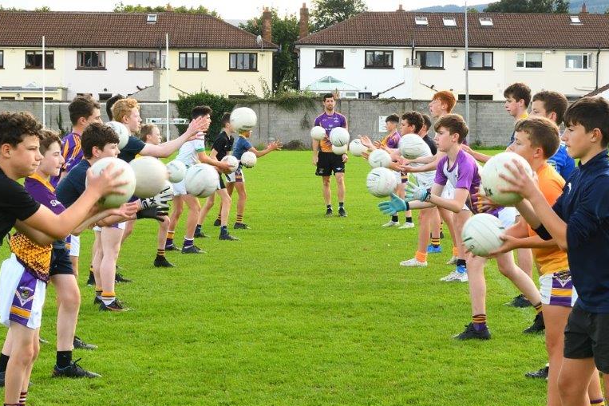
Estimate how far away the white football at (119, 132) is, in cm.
902.3
